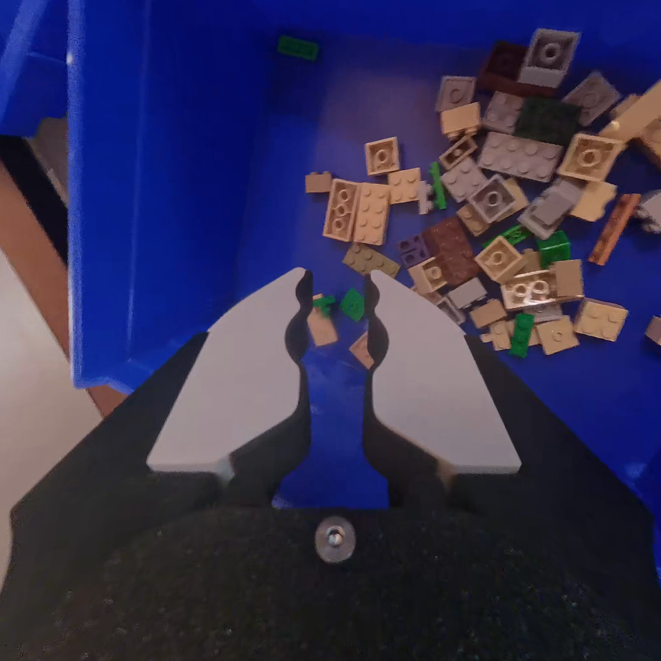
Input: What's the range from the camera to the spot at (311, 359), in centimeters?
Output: Depth: 23.6 cm.
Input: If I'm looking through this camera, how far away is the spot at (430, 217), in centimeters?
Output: Estimated at 18.3 cm.
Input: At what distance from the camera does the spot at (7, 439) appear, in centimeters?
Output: Roughly 30.9 cm from the viewpoint.
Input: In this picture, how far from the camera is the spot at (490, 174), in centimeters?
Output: Its depth is about 16.6 cm.
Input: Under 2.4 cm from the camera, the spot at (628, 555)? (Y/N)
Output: N
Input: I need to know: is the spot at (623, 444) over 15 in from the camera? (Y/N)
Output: N
